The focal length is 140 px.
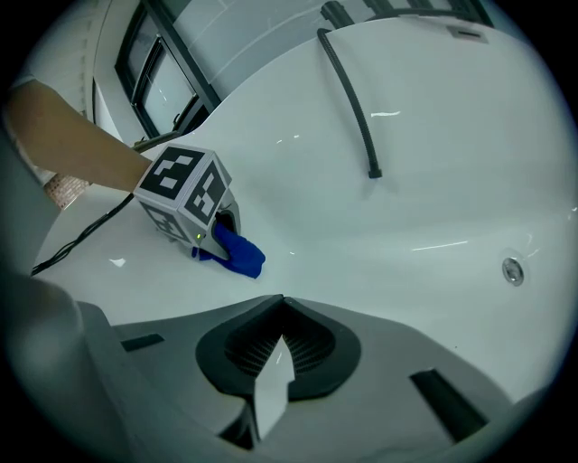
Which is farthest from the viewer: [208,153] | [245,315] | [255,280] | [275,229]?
[275,229]

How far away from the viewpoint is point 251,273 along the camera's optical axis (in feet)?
0.836

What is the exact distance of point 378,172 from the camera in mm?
195

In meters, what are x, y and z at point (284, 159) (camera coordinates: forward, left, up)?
(0.265, 0.007, 0.143)

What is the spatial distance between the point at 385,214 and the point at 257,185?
0.953 ft

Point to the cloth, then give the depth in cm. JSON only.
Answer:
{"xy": [237, 254], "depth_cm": 23.8}

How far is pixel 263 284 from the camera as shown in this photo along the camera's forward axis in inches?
11.56

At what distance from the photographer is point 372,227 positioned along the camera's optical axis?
10.48 inches

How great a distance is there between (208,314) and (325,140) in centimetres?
28.3

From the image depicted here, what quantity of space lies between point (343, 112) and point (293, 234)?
0.283 metres

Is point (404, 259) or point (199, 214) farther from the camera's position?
point (404, 259)

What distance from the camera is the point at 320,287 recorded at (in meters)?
0.283

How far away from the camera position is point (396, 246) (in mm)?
253

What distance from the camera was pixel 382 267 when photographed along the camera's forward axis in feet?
0.811

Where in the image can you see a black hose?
(352,100)

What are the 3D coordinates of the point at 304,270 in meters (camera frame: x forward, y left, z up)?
(0.327, -0.043, -0.105)

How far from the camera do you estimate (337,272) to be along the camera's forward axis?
0.949ft

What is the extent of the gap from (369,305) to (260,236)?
0.280 meters

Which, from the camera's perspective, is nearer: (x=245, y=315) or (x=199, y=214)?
(x=245, y=315)
